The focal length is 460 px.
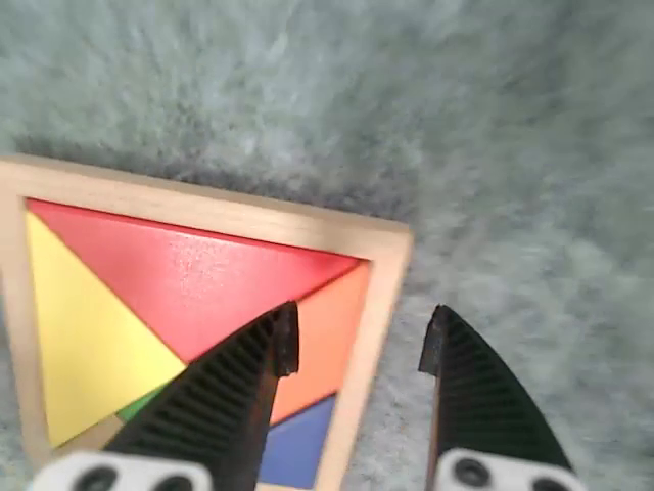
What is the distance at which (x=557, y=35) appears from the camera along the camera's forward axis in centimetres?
11.7

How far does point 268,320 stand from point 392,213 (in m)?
0.050

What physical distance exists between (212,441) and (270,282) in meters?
0.062

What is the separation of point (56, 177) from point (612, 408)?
199 millimetres

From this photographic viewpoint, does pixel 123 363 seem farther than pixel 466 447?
Yes

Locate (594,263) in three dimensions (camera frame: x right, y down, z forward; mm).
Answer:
(80, 5, 144)

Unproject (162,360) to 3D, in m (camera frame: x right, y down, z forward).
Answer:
(-0.057, 0.038, 0.152)

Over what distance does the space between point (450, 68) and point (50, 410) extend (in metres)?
0.173

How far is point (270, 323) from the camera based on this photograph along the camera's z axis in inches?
4.65

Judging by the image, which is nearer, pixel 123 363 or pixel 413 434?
pixel 123 363

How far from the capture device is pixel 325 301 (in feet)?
0.468

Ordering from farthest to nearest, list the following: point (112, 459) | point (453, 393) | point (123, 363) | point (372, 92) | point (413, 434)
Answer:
1. point (413, 434)
2. point (123, 363)
3. point (372, 92)
4. point (453, 393)
5. point (112, 459)

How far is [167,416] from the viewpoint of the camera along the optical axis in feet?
0.277

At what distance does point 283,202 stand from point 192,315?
46mm

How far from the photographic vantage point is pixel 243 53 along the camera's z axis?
0.121 metres

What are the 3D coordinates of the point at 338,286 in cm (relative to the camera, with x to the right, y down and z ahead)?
(0.0, 1.3, 14.1)

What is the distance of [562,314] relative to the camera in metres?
0.153

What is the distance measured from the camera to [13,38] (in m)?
0.121

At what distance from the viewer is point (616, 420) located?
172 mm

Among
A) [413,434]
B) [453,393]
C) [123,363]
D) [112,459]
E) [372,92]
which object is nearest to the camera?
[112,459]

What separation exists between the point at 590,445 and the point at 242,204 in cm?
15.9

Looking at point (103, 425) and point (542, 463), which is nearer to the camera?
point (542, 463)

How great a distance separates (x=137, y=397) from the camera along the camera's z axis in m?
0.159
